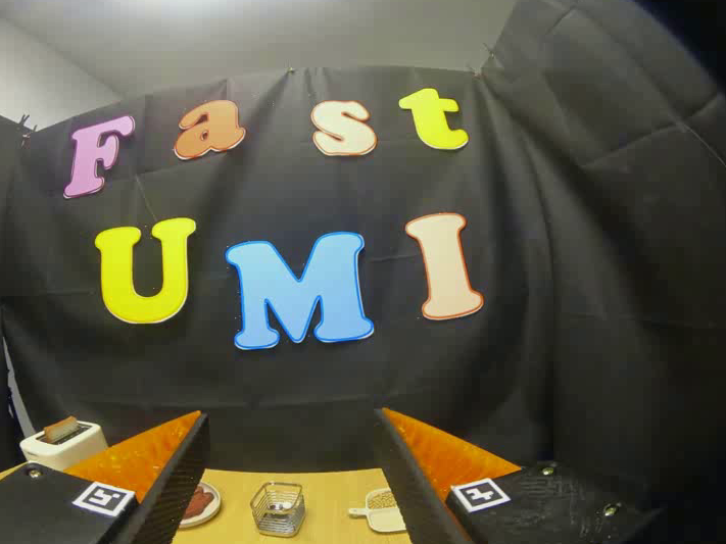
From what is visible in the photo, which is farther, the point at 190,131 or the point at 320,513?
the point at 190,131

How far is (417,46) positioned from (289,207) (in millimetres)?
1852

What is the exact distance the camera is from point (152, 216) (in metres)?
0.754

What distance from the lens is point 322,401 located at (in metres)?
0.735

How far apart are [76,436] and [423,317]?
2.812 ft

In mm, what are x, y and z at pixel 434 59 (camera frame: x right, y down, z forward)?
(593, -1620, 1790)

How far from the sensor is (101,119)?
0.786m

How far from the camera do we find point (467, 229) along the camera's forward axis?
853mm

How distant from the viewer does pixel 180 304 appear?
0.722 meters

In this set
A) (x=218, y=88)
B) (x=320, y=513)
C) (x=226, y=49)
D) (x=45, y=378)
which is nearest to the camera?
(x=320, y=513)

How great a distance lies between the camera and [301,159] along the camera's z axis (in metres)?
0.837

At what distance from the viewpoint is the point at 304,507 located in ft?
1.588

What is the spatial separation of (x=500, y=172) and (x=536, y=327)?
1.639 feet

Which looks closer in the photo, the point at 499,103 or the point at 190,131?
the point at 190,131

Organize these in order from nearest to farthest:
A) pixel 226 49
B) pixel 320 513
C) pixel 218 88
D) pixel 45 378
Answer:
pixel 320 513 < pixel 45 378 < pixel 218 88 < pixel 226 49

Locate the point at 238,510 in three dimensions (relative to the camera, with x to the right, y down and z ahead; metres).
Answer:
(-0.189, 0.494, 0.420)

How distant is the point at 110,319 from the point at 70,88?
2061mm

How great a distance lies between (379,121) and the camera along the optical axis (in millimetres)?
897

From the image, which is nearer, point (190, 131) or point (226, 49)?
point (190, 131)

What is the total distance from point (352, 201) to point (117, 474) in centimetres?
81.7

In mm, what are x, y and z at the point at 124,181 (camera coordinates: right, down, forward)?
(-677, -323, 763)

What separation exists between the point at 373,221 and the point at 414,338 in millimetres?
339

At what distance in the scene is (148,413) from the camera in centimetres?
66.2
